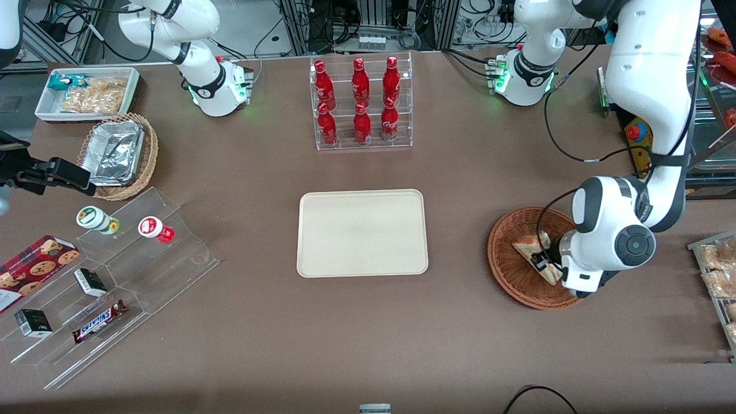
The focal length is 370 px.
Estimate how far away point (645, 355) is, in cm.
96.2
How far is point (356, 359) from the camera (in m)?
0.990
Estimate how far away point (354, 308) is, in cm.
103.9
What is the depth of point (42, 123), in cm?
132.6
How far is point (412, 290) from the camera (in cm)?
105.0
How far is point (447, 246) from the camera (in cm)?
109.4
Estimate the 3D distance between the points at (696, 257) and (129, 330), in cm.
160.4
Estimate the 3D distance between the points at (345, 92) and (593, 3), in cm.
80.8
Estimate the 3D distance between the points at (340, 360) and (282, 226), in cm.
42.7
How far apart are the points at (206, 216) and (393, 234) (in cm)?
58.9
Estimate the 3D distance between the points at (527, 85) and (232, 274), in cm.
109.9
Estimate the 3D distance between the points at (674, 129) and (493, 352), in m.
0.650
